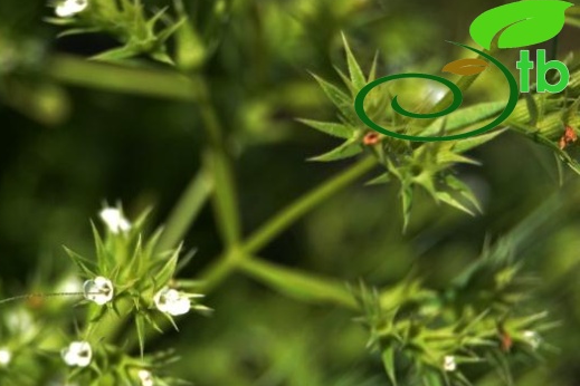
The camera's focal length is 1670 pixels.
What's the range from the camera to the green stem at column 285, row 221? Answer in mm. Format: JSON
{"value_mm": 176}
